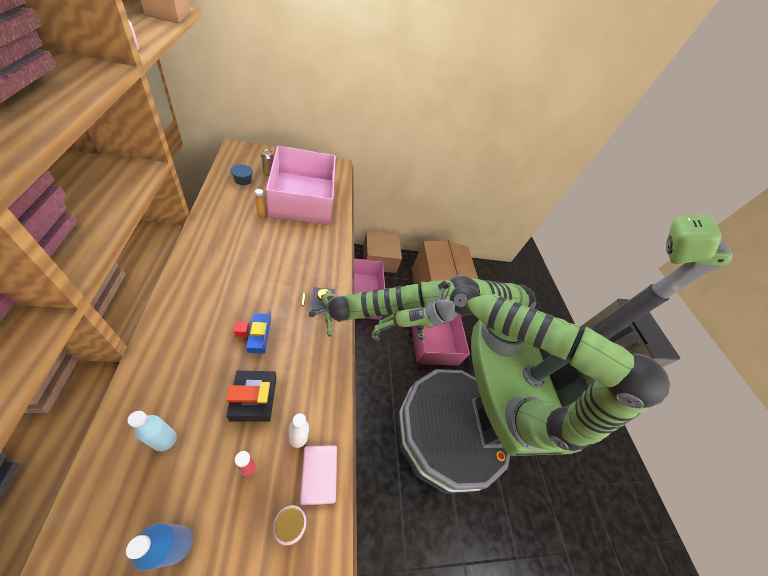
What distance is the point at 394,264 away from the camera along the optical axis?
101.54 inches

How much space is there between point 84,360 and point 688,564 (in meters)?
3.108

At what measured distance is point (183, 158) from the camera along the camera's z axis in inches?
81.22

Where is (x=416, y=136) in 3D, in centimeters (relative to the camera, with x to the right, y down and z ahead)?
(20.9, -97.2, 204.4)

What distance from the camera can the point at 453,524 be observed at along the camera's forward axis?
167.4 centimetres

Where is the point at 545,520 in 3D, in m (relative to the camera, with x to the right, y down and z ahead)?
(0.904, 1.301, 1.783)

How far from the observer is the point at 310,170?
1.762 m

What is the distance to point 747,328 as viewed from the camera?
2.833m

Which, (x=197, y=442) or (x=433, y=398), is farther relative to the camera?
(x=433, y=398)

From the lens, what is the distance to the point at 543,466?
1.964 metres

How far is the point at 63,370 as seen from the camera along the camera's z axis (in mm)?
957

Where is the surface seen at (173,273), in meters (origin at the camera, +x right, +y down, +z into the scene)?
(-0.820, -0.056, 1.241)

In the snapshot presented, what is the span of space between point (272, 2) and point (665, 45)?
6.770 ft

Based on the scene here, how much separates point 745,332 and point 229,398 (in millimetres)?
4146

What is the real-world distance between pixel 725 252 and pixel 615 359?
36.7cm

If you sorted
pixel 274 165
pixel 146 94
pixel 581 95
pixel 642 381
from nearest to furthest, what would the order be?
pixel 642 381
pixel 146 94
pixel 274 165
pixel 581 95

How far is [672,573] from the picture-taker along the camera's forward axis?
1.764 meters

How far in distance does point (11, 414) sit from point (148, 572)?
0.470 meters

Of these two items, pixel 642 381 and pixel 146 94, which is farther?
pixel 146 94

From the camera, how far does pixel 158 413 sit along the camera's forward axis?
37.31 inches

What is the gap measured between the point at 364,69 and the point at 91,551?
7.008 ft

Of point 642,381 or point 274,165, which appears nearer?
point 642,381

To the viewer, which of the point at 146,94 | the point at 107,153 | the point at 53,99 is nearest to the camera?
the point at 53,99
